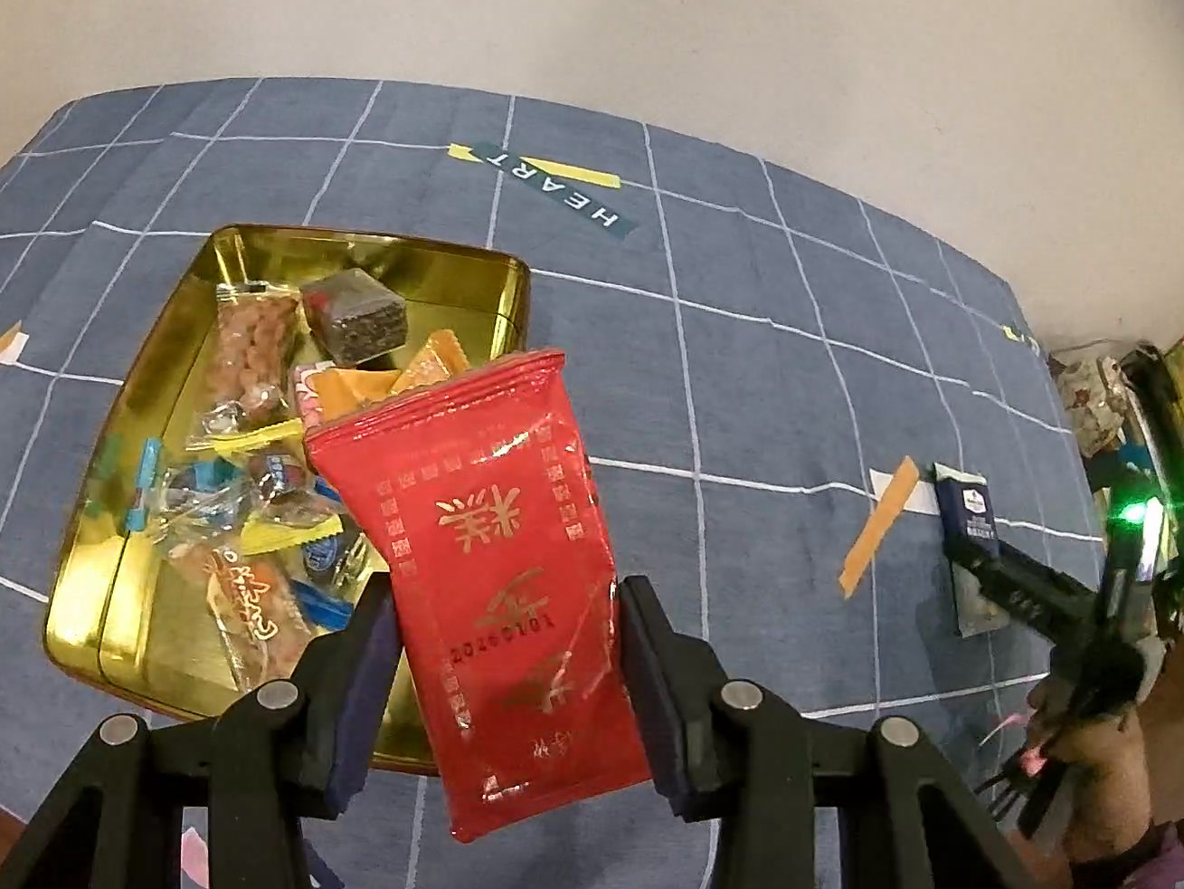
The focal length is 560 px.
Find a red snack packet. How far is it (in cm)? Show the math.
Location: (466, 479)
Edges: (402, 628), (611, 556)
Size in the image = sqrt((611 - 402)^2 + (628 - 556)^2) = 221 px
Real size ≈ 4.3 cm
Depth = focal length * real size / size in the image = 560 * 4.3 / 221 = 10.9 cm
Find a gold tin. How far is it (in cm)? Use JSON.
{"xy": [129, 630], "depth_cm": 20.1}
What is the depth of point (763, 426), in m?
0.309
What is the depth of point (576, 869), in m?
0.186
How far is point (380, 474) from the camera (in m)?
0.107
